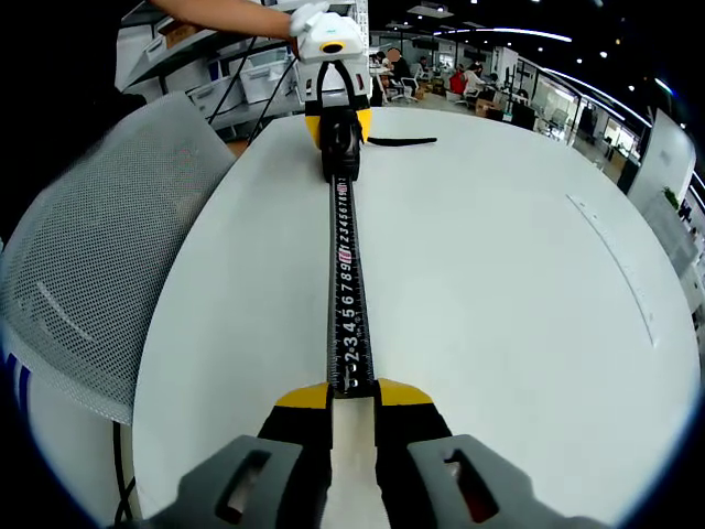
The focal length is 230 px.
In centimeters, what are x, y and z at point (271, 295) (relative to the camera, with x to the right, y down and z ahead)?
(-6.5, 1.8, 16.7)

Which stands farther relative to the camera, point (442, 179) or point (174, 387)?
point (442, 179)

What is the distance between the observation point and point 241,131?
4.290 ft

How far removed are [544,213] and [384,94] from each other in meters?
4.06

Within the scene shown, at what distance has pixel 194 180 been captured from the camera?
0.879 feet

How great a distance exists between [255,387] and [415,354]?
4.10 inches

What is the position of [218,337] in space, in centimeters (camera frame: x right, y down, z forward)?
(-10.2, 4.8, 14.4)

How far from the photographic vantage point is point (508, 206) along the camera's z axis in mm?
234

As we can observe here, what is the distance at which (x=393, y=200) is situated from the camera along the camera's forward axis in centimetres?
23.7

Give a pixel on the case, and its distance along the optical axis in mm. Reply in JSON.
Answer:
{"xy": [338, 132], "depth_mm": 229}

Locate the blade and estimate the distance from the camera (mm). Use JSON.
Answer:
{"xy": [344, 287], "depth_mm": 158}

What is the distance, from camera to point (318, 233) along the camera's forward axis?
0.679 ft

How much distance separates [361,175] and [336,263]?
0.501ft

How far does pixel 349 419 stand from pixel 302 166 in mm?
301

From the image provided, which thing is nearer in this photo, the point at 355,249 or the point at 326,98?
the point at 355,249

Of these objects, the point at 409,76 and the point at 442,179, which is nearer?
the point at 442,179

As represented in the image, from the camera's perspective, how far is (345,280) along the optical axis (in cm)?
16.2

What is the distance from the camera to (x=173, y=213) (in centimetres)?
23.3

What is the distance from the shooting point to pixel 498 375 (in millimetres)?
123
